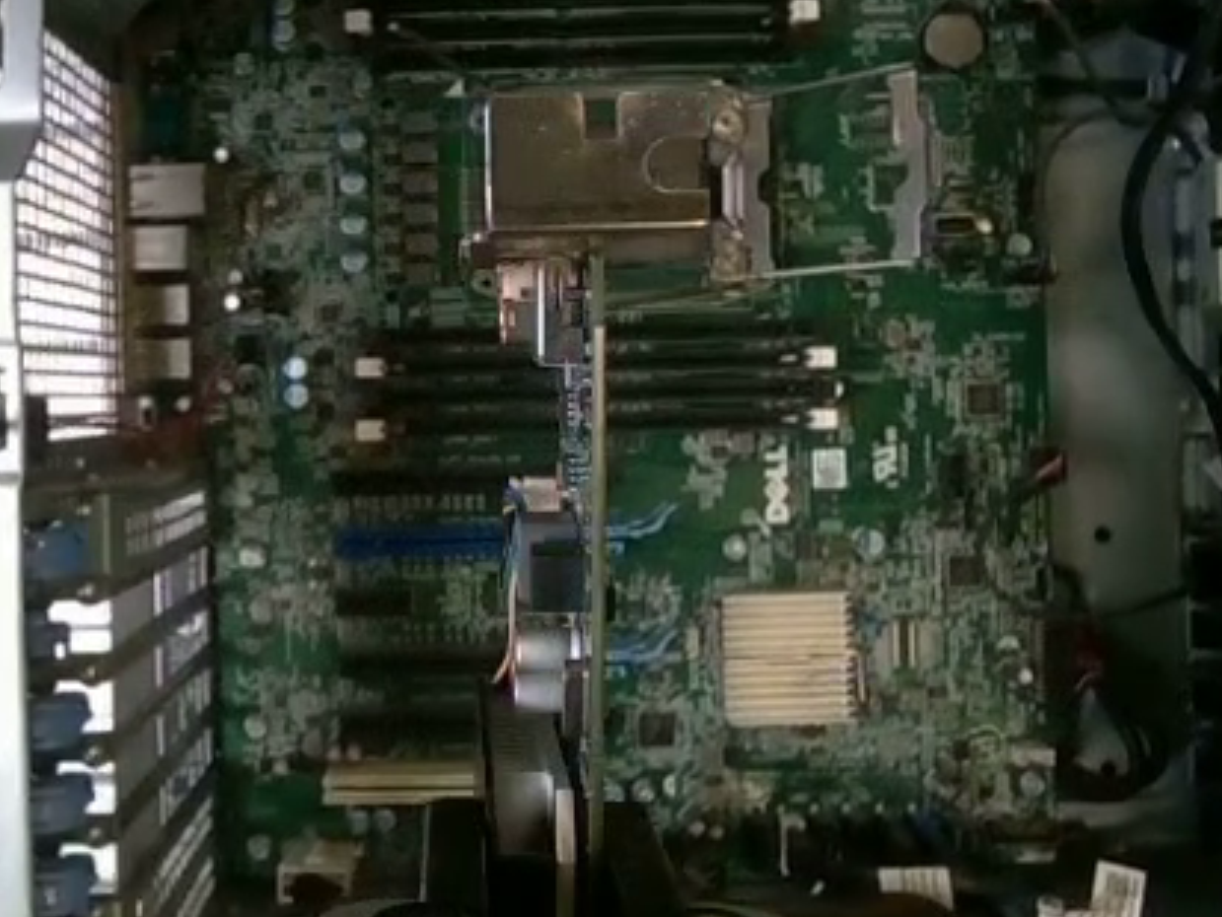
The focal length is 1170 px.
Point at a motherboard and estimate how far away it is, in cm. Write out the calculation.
Position in the image: (821, 480)
Endpoints: (206, 423), (1045, 384)
Span in the image = sqrt((1045 - 206)^2 + (423 - 384)^2) = 840 px
Real span ≈ 28.7 cm
Depth = focal length * real span / span in the image = 1170 * 28.7 / 840 = 40.0 cm
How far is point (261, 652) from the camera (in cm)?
40.2
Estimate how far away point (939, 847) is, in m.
0.376
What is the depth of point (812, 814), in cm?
39.5
